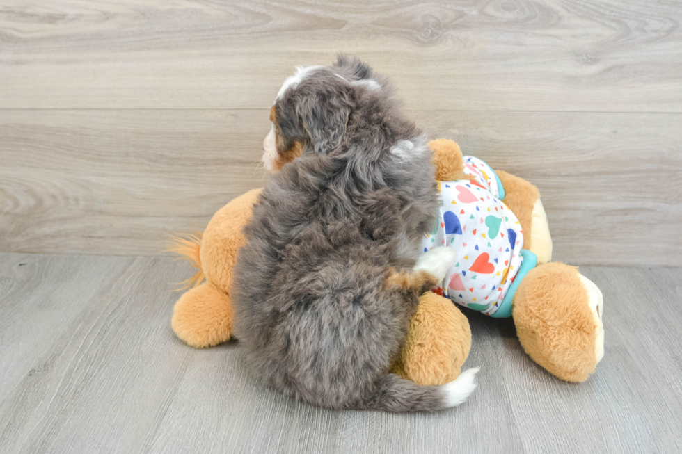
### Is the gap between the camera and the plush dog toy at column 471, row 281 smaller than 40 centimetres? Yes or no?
no

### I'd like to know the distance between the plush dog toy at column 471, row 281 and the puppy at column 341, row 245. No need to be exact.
About 13 centimetres, straight-line.

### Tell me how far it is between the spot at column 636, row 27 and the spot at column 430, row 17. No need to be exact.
I'd say 20 centimetres.

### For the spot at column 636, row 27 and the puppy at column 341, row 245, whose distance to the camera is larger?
The spot at column 636, row 27 is the more distant one.

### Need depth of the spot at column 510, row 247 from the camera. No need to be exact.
Estimated at 55 centimetres.

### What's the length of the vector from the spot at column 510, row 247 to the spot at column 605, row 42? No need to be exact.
Straight line: 23 centimetres.

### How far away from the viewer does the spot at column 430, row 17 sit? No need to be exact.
Its depth is about 60 centimetres.

